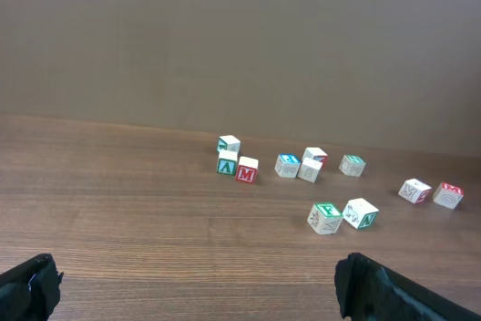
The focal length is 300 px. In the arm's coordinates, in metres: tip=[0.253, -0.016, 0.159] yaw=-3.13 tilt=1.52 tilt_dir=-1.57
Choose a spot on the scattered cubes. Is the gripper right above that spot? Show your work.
Scattered cubes: pixel (324, 217)
Going straight down, the gripper lands: below the image
Gap right in the image ≈ 0.183 m
Gap up in the image ≈ 0.231 m
Image right, in the arm's axes = (cos(yaw), sin(yaw)) = (cos(-3.13), sin(-3.13)) = (-1.000, -0.012)
Image up, in the arm's axes = (-sin(yaw), cos(yaw)) = (0.012, -1.000)
Move = gap right × image right + gap up × image up = 0.183 × (-1.000, -0.012) + 0.231 × (0.012, -1.000) = (-0.180, -0.233) m
Goal = tip + move = (0.253, -0.016) + (-0.180, -0.233) = (0.073, -0.249) m
Length of the move = √((-0.180)² + (-0.233)²) = 0.294 m
Lined up (within 0.02 m)? 0.294 ≥ 0.02, so no
